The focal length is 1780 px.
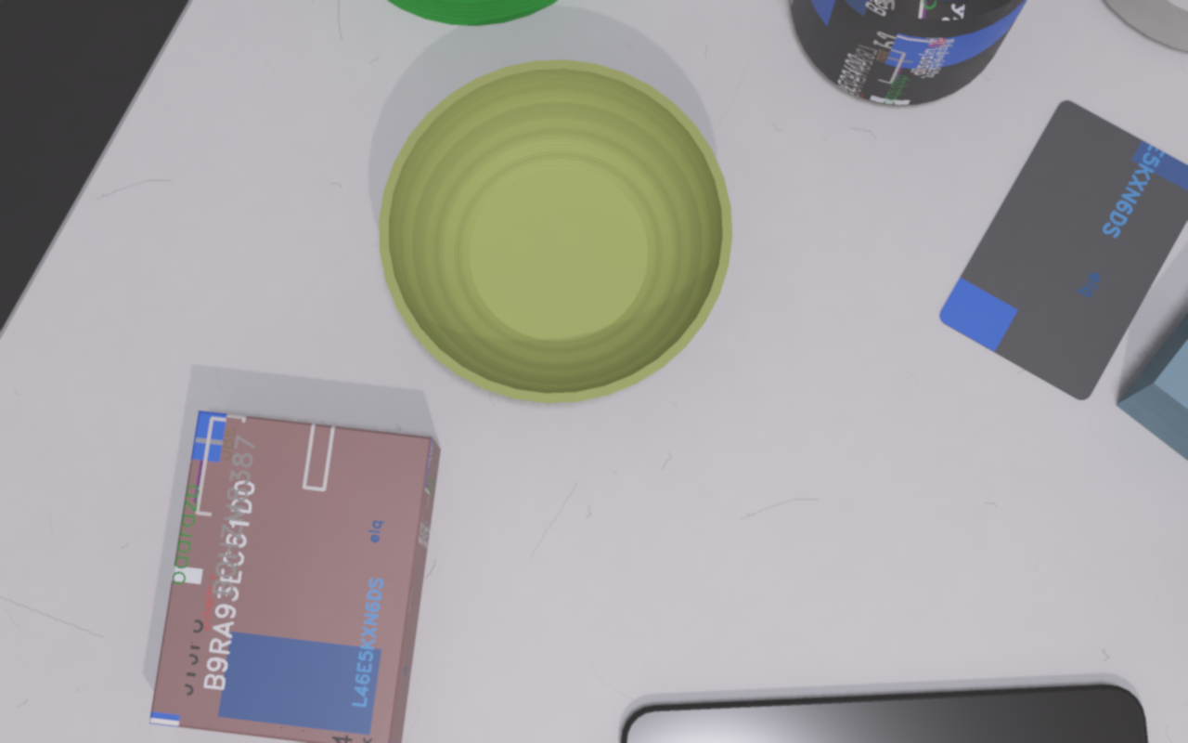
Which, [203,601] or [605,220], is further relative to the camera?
[605,220]

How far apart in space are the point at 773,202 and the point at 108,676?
25.8 cm

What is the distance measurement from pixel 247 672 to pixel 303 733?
2.5 cm

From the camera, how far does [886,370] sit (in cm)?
56.7

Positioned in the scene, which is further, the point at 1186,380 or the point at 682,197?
the point at 682,197

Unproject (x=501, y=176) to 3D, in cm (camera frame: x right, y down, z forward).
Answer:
(-3.0, -6.3, 57.4)

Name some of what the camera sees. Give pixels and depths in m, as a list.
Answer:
- card [1072, 251]: 0.572 m

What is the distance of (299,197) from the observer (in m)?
0.58

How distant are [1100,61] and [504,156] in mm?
198

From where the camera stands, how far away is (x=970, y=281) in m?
0.57

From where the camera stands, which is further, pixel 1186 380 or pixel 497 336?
pixel 497 336

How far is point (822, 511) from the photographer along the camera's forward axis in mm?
559

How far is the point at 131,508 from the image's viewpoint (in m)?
0.56

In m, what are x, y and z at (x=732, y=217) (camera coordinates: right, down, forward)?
(0.045, -0.050, 0.577)

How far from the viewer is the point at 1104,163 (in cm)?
57.7

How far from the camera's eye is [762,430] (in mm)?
564

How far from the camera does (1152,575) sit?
0.55 meters

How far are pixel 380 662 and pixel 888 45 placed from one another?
237 mm
